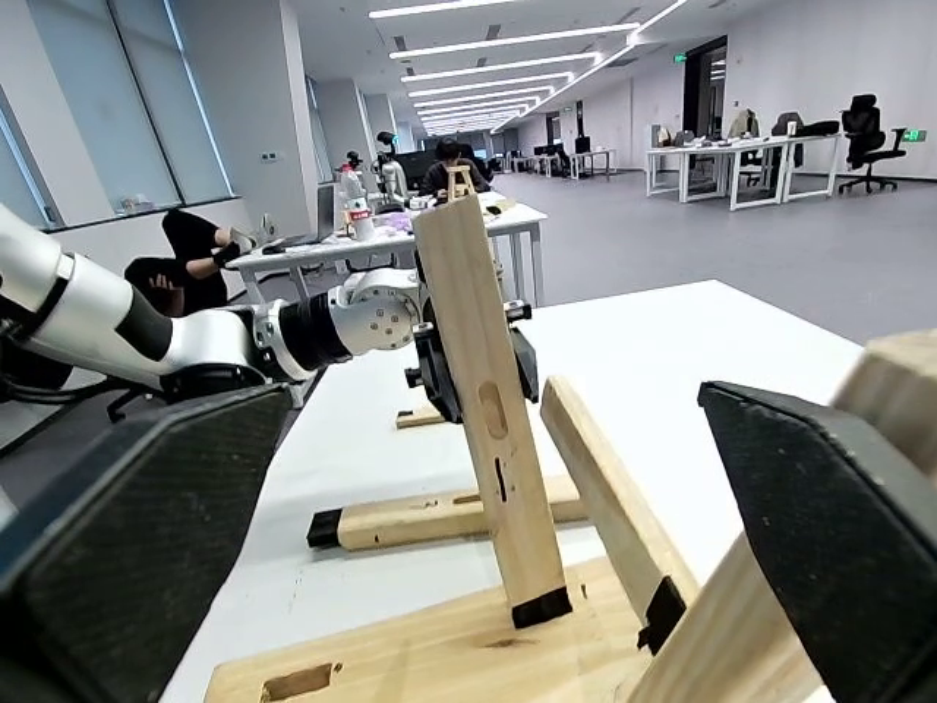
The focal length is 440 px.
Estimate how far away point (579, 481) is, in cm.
20.7
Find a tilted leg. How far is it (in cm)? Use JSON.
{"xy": [483, 425], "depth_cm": 23.9}
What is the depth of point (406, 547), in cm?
35.4
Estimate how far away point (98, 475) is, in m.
0.05
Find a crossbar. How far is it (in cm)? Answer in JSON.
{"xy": [608, 500], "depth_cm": 18.6}
